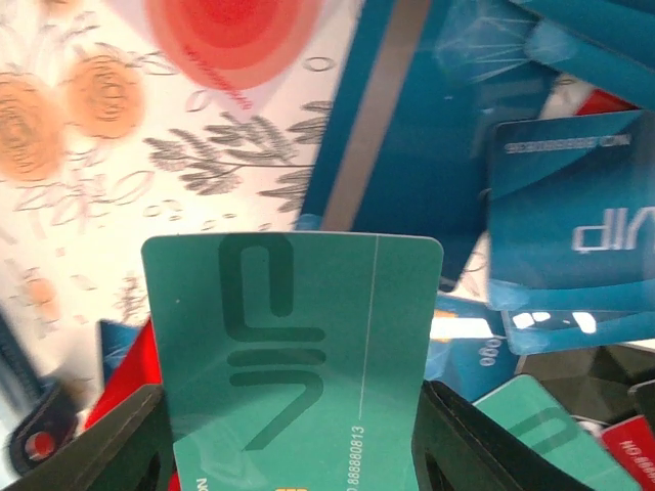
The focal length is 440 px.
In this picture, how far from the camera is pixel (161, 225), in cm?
About 15.1 cm.
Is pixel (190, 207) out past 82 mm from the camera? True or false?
True.
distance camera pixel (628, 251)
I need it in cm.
About 12.5 cm.
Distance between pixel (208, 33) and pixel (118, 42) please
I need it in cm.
About 3.1 cm.
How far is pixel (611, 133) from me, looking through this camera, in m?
About 0.116 m.
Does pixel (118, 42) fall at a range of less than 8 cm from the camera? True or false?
False.
